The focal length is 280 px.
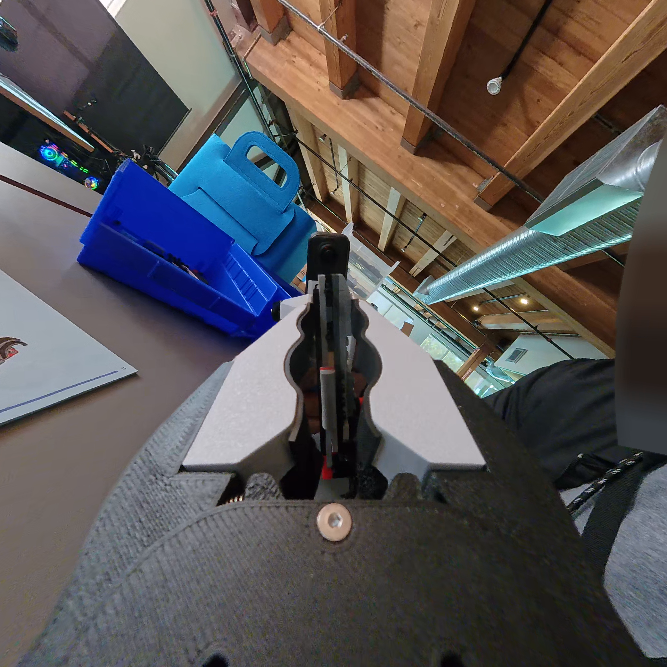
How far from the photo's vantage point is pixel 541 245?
2.404 metres

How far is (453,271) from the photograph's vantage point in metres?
4.485

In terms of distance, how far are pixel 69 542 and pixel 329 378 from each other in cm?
11.9

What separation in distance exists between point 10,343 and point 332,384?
0.185 metres

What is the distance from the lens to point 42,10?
2.440 metres

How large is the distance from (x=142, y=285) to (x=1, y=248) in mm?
107

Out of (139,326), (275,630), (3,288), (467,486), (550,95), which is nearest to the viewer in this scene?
(275,630)

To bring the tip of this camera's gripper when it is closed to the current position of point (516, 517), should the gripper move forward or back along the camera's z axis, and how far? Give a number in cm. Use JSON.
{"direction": "back", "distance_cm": 9.8}

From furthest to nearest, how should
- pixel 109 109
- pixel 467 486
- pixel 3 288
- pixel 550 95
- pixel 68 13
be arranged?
pixel 109 109 > pixel 68 13 > pixel 550 95 > pixel 3 288 > pixel 467 486

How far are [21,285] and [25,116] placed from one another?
8.259 ft

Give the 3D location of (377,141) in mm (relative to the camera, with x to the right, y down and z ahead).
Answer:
(593, -2585, 3776)

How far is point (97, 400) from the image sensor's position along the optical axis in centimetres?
16.8

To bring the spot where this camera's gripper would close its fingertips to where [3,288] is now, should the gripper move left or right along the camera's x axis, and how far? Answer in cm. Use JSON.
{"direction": "left", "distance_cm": 22.2}

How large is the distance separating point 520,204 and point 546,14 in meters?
1.936

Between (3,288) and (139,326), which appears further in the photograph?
(139,326)

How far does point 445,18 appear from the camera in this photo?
2.117m

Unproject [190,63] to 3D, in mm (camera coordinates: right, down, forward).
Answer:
(-1902, -3585, 3714)

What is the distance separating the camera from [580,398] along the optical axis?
296mm

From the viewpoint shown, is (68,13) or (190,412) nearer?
(190,412)

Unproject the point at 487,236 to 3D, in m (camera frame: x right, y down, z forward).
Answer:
(2.017, -1.264, 3.655)

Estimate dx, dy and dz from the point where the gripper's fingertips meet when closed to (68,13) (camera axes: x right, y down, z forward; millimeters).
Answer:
(-2427, -2920, 2412)

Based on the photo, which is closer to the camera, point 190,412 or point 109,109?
point 190,412

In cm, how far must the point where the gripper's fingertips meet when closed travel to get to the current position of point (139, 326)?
21.9

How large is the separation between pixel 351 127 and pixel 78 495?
4685 mm

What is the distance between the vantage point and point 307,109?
3.865 metres

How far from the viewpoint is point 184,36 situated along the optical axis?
3480 mm

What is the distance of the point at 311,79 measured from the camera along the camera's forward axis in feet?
12.574
